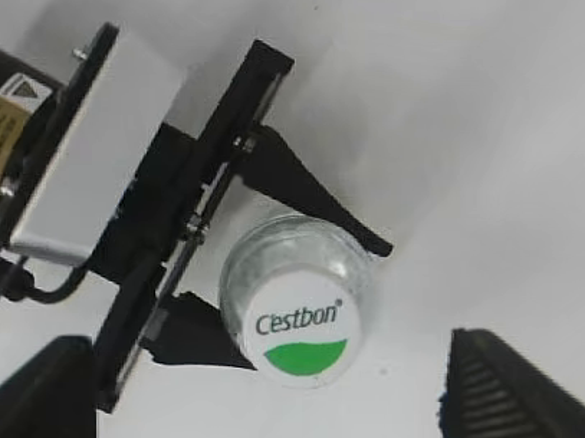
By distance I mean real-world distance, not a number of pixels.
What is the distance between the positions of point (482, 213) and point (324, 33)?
0.13 m

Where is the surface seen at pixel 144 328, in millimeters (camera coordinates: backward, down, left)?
(-305, 48, 65)

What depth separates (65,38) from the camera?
1.286 ft

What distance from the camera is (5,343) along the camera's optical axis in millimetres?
390

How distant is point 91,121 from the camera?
215 mm

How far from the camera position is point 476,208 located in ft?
1.26

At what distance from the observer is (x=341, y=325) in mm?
194

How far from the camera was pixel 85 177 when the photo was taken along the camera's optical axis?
217mm

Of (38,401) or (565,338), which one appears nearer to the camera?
(38,401)

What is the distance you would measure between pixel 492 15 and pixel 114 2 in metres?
0.20

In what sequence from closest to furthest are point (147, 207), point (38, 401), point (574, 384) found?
point (38, 401), point (147, 207), point (574, 384)

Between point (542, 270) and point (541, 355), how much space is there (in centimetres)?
4.6

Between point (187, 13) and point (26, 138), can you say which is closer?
point (26, 138)

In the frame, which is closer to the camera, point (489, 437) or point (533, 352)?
point (489, 437)

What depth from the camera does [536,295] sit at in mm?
383

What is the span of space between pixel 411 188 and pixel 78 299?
0.19m

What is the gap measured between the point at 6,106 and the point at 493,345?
0.755 feet

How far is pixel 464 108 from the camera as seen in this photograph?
0.39 m

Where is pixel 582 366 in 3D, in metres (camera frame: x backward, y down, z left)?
(-0.381, 0.079, -0.155)

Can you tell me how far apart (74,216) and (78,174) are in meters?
0.01

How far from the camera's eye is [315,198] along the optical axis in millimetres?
301

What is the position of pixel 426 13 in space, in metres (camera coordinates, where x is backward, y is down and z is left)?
(-0.386, -0.110, -0.072)

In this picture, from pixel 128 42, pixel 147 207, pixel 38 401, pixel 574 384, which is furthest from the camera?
pixel 574 384
